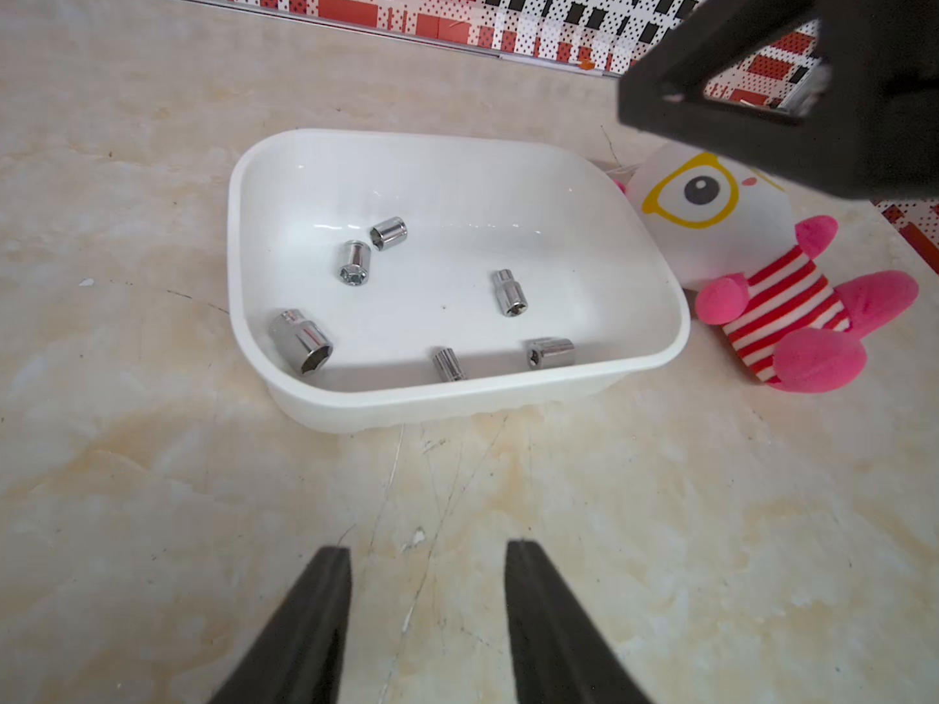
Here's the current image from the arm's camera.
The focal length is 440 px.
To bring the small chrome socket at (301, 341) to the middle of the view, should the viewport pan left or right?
Left.
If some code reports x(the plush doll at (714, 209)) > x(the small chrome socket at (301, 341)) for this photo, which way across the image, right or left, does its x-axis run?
Right.
